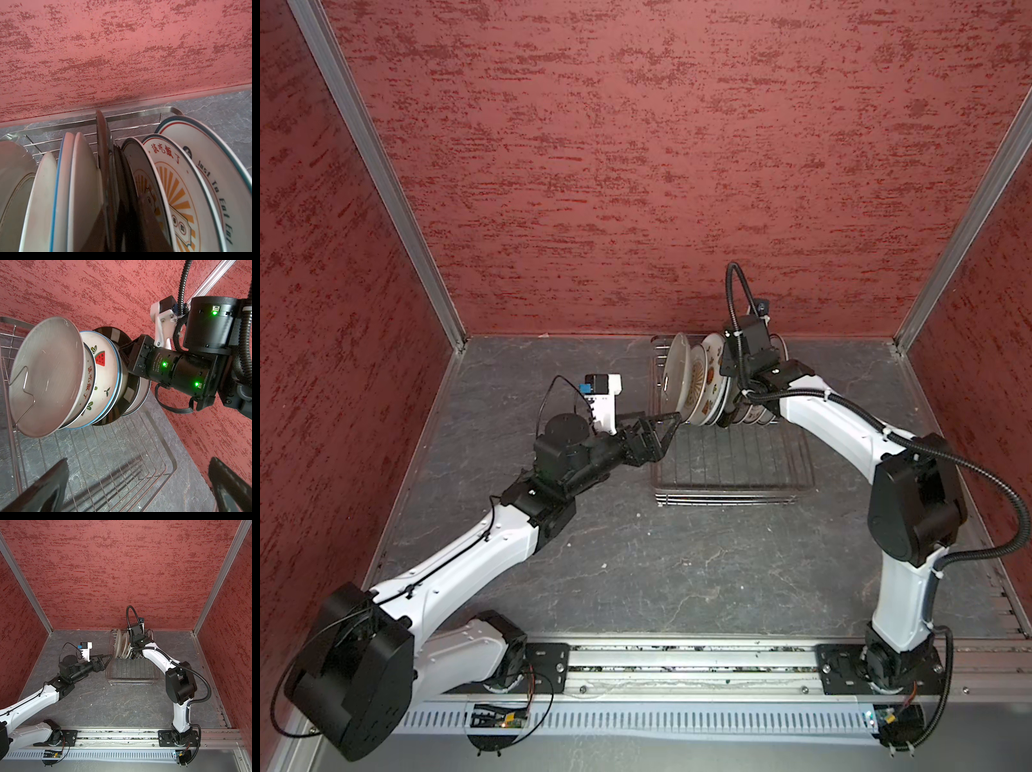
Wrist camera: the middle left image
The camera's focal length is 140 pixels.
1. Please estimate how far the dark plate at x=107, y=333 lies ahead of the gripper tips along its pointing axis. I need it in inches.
11.5
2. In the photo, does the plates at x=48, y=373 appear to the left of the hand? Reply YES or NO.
YES
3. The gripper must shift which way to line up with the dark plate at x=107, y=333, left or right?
left
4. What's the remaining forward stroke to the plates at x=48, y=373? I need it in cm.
18.6
